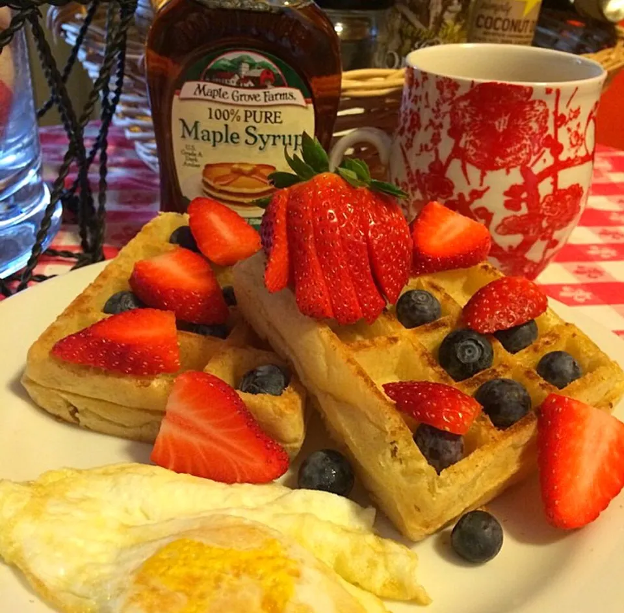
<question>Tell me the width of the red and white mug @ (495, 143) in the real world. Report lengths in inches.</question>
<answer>Approximately 3.4 in</answer>
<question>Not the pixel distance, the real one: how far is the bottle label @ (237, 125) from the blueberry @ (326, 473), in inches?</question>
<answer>Approximately 6.5 in</answer>
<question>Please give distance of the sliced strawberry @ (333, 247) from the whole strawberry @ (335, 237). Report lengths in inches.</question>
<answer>Approximately 0.1 in</answer>
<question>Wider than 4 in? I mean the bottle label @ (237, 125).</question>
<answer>No</answer>
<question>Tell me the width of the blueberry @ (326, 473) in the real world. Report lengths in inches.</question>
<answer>Approximately 0.7 in</answer>
